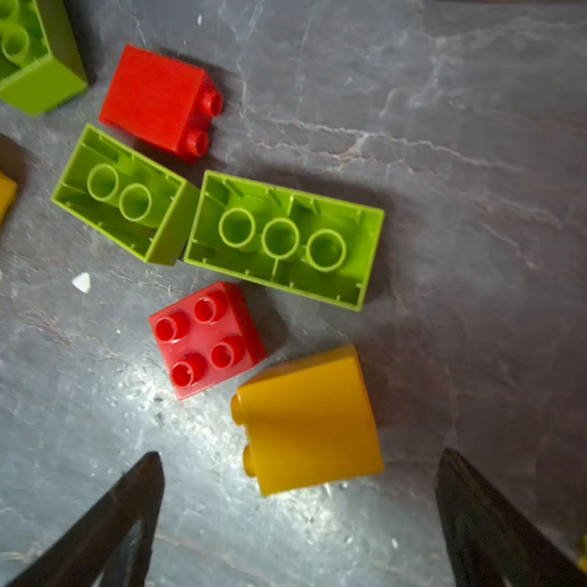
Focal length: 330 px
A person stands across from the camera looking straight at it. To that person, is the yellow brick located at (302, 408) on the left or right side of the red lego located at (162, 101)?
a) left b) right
a) left
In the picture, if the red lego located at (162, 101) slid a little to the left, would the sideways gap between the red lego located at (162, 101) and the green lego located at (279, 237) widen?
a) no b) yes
b) yes
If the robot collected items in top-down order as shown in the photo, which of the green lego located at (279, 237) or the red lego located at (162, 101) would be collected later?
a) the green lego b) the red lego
a) the green lego
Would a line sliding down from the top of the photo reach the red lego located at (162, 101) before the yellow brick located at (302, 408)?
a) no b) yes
b) yes
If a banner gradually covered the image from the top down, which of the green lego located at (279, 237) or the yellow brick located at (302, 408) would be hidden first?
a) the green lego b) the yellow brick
a) the green lego
